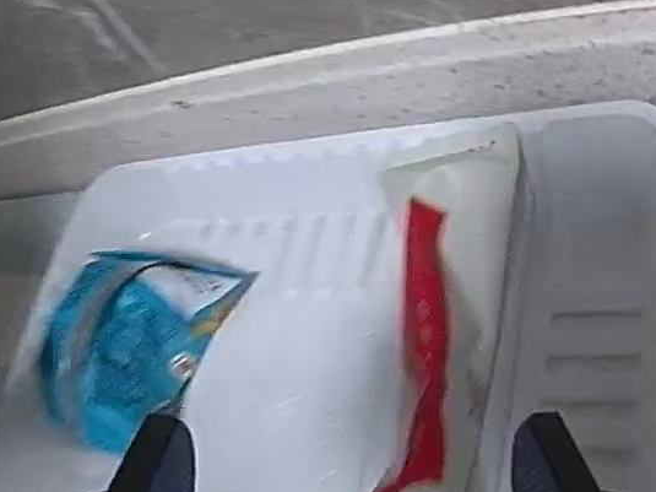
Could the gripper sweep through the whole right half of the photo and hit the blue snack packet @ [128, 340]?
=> No.
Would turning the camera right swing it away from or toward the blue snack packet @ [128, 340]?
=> Away from.
